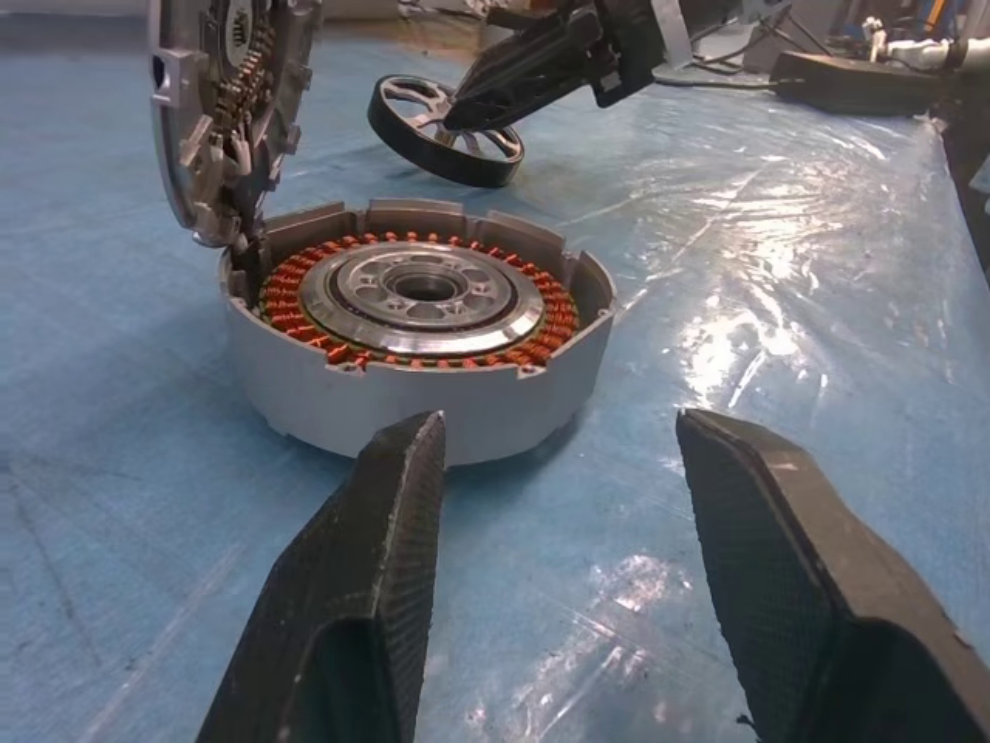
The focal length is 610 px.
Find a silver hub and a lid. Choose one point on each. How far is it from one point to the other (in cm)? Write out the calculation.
Silver hub: pixel (396, 297), depth ~ 14.7 cm
Lid: pixel (232, 76), depth ~ 13.2 cm
Difference across the image ~ 5.8 cm
Depth difference = 14.7 - 13.2 = 1.5 cm
Straight-line distance = sqrt(difference across the image**2 + depth difference**2) = sqrt(5.8**2 + 1.5**2) = 6.0 cm
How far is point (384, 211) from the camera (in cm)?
18.0
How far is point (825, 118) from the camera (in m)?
0.631
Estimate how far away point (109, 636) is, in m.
0.100
